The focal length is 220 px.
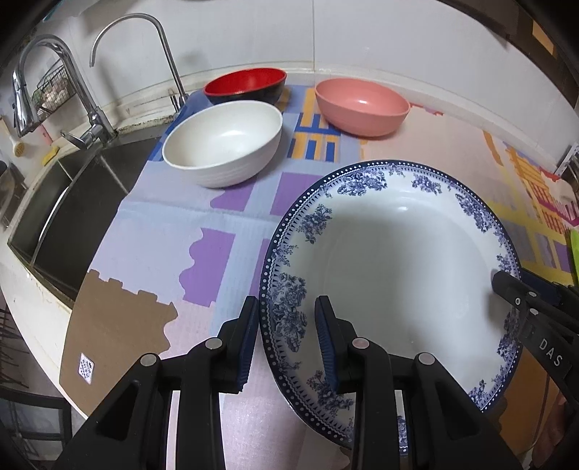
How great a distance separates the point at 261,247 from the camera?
0.183 meters

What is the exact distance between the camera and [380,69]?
26.9cm

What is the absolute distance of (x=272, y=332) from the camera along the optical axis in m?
0.112

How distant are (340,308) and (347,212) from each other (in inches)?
2.69

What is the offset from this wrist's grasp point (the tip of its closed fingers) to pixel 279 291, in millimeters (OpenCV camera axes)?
(-4, -8, -7)

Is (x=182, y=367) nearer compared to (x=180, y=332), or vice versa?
(x=182, y=367)

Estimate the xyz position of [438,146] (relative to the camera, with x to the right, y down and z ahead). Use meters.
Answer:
(0.222, -0.145, 0.245)

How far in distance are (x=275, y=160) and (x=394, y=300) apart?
0.614ft

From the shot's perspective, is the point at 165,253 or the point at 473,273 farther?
the point at 165,253

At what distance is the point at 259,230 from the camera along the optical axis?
0.191m

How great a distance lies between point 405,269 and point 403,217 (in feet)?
0.140

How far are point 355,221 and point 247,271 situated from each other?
9.2 cm

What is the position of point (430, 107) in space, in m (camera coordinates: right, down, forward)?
(0.263, -0.251, 0.284)

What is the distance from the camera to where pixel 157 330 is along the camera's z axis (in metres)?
0.151

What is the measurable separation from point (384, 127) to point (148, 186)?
11.73 inches

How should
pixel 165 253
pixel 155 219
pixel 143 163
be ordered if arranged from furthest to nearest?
1. pixel 143 163
2. pixel 155 219
3. pixel 165 253

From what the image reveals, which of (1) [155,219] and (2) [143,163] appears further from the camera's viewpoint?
(2) [143,163]

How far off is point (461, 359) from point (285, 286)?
142 mm

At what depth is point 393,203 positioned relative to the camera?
0.527ft

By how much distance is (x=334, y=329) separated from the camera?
8.7cm

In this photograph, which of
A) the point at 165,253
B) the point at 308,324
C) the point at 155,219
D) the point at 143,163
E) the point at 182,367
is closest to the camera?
the point at 182,367

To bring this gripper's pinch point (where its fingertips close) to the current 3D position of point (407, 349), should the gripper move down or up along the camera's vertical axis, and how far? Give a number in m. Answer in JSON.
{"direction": "down", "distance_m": 0.034}

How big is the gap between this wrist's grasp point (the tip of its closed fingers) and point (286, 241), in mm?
37

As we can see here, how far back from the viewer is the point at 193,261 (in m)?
0.180

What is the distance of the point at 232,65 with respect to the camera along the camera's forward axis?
305 mm

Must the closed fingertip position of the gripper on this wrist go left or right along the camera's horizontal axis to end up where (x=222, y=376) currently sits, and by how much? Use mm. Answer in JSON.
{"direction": "left", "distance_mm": 22}

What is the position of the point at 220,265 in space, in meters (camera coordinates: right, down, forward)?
(-0.054, 0.016, 0.177)
